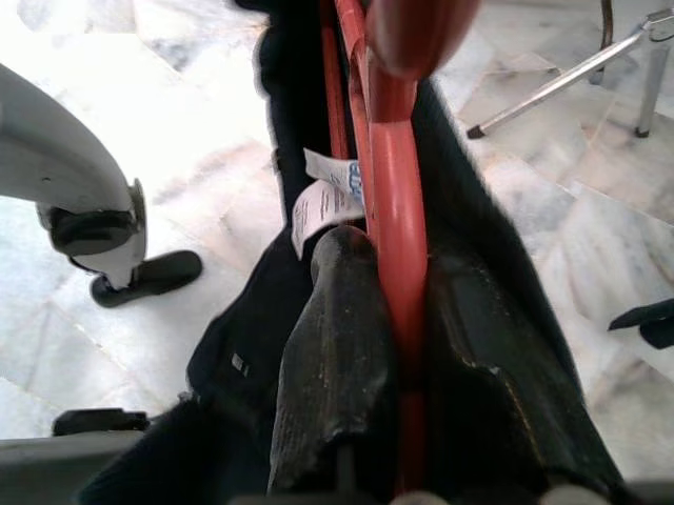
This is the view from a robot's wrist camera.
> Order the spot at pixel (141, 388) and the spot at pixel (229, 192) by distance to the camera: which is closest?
the spot at pixel (141, 388)
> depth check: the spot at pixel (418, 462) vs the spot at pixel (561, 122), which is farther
the spot at pixel (561, 122)
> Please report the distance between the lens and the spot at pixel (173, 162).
approx. 87.0 centimetres
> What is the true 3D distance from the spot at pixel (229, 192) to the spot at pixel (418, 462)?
approx. 84.5 centimetres
